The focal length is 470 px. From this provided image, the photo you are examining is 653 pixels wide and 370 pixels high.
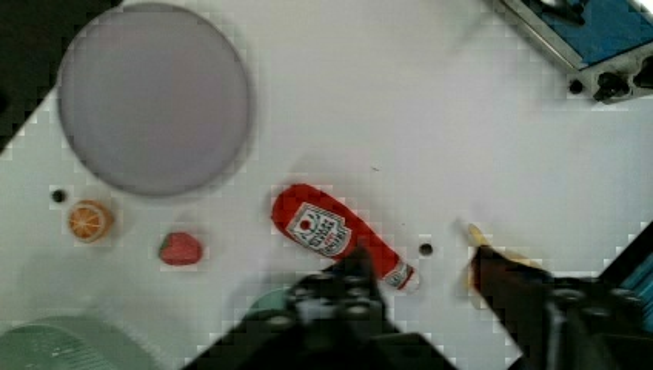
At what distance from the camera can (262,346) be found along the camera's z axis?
0.314 ft

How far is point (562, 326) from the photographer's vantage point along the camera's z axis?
0.12 meters

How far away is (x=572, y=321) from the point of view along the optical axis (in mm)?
115

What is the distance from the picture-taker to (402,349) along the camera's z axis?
8.3cm

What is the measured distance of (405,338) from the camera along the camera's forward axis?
8.8cm

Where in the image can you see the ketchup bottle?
(339,232)
